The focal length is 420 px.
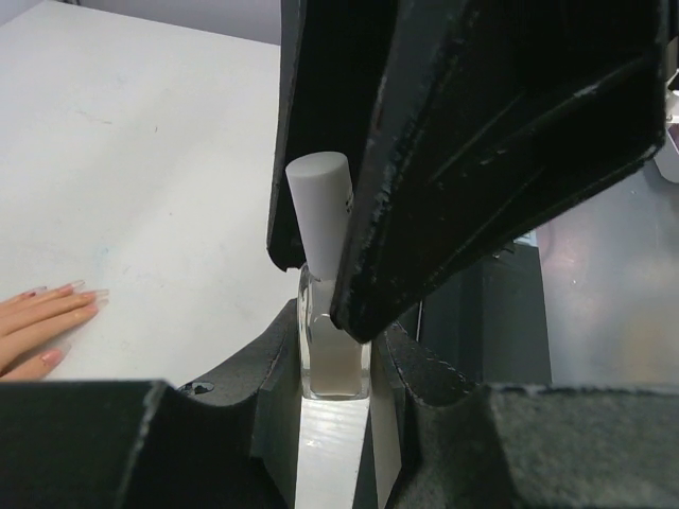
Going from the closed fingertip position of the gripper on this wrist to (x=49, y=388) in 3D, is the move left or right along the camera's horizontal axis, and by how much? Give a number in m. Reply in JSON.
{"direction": "left", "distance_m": 0.022}

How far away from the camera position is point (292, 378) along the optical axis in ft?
0.328

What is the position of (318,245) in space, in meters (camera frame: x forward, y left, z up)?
(0.112, 0.006, 0.004)

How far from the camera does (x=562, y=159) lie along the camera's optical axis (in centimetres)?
9.6

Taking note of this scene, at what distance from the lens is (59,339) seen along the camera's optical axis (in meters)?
0.374

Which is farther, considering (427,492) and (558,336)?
(558,336)

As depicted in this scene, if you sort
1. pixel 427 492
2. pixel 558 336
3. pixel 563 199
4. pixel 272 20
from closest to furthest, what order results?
pixel 427 492
pixel 563 199
pixel 558 336
pixel 272 20

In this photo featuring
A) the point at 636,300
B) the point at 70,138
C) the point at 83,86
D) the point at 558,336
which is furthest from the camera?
the point at 83,86

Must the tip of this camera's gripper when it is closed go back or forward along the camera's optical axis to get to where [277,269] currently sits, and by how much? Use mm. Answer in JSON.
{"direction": "forward", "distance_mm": 294}

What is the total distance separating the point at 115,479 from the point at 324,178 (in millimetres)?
81

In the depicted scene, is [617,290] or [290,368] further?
[617,290]

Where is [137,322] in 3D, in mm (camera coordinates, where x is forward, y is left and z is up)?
(393, 194, -59)

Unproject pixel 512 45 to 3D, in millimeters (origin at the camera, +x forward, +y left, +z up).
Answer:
(76, -31, 40)

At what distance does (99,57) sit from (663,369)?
0.860 metres

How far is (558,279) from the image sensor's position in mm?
473

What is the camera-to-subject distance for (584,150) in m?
0.094

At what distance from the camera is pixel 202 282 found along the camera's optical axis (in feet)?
1.398

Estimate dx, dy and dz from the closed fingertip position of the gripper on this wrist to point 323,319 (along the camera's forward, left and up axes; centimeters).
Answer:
(-3.5, 0.3, 0.1)

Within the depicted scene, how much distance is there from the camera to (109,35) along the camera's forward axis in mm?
688

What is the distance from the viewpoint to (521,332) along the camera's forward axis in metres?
0.423

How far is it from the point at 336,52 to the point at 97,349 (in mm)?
371

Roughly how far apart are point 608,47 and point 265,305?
0.371 meters

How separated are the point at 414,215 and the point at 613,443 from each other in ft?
0.190

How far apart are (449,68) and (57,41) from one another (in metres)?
0.827

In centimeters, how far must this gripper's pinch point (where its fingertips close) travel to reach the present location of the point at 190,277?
31.9

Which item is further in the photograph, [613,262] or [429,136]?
[613,262]

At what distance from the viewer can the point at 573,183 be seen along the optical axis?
0.312 feet
